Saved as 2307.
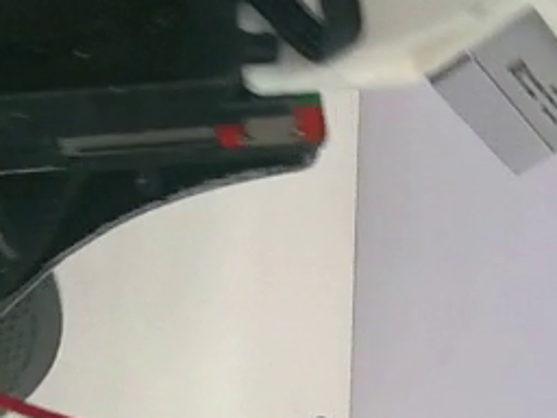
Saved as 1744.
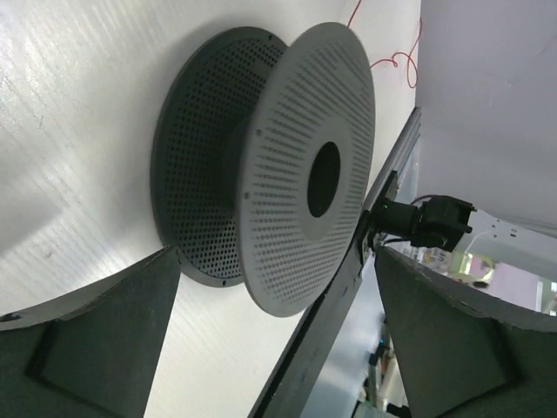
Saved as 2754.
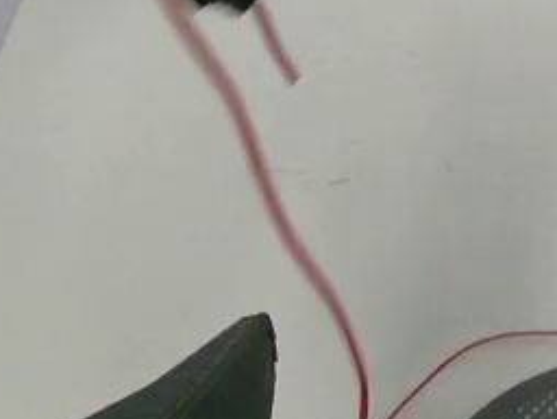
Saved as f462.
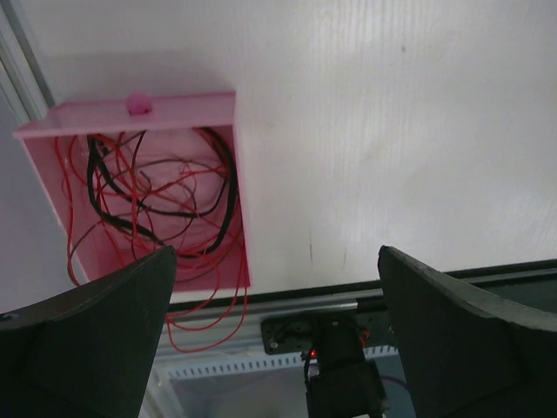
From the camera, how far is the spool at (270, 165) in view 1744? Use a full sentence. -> The distance from the camera to the spool at (270, 165) in view 1744 is 17.9 cm.
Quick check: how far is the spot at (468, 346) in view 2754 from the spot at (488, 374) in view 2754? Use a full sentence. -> The spot at (468, 346) in view 2754 and the spot at (488, 374) in view 2754 sit about 1.9 cm from each other.
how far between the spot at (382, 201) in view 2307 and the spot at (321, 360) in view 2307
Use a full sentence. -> The distance from the spot at (382, 201) in view 2307 to the spot at (321, 360) in view 2307 is 13.2 cm.
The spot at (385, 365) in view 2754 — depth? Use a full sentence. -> The estimated depth of the spot at (385, 365) in view 2754 from the camera is 45.8 cm.
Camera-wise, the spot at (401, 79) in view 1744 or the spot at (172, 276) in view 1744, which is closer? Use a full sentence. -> Between the spot at (401, 79) in view 1744 and the spot at (172, 276) in view 1744, the one that comes first in depth is the spot at (172, 276) in view 1744.
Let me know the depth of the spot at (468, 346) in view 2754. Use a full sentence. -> From the lens, the spot at (468, 346) in view 2754 is about 44.7 cm away.
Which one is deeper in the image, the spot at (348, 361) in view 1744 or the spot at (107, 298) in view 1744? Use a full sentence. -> Given the spot at (107, 298) in view 1744 and the spot at (348, 361) in view 1744, the farther one from the lens is the spot at (348, 361) in view 1744.
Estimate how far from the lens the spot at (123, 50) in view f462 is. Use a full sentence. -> In camera coordinates, the spot at (123, 50) in view f462 has a depth of 27.0 cm.
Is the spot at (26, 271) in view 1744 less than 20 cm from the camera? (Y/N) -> Y.
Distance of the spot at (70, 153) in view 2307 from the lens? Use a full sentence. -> The depth at the spot at (70, 153) in view 2307 is 16.5 cm.
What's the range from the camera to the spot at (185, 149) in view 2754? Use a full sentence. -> The range from the camera to the spot at (185, 149) in view 2754 is 58.3 cm.
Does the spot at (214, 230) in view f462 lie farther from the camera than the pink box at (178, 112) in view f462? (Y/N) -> Y.
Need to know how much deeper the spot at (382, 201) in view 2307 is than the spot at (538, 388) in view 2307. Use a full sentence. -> Relative to the spot at (538, 388) in view 2307, the spot at (382, 201) in view 2307 is further back by 12.0 cm.
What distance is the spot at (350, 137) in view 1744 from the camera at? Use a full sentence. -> The distance between the lens and the spot at (350, 137) in view 1744 is 26.7 cm.
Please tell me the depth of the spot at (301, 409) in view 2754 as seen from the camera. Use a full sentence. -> From the lens, the spot at (301, 409) in view 2754 is about 46.0 cm away.
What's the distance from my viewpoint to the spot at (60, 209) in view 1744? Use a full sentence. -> The spot at (60, 209) in view 1744 is at a depth of 15.5 cm.
